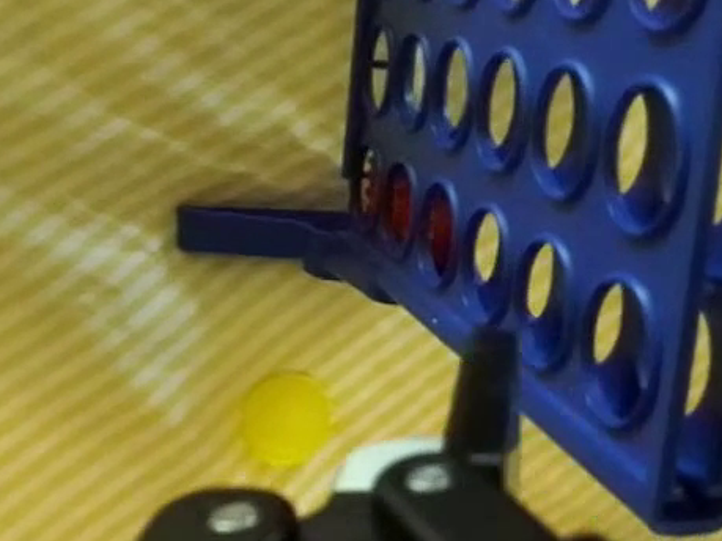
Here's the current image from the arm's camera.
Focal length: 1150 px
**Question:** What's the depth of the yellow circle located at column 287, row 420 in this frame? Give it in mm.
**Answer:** Depth: 409 millimetres.

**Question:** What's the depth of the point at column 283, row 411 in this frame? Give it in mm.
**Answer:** Depth: 409 millimetres.

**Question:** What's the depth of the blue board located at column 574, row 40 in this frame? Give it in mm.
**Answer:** Depth: 212 millimetres.

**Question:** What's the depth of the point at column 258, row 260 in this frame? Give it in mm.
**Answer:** Depth: 401 millimetres.

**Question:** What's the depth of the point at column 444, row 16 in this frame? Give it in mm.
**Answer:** Depth: 282 millimetres.

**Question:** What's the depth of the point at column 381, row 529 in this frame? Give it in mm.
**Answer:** Depth: 117 millimetres.

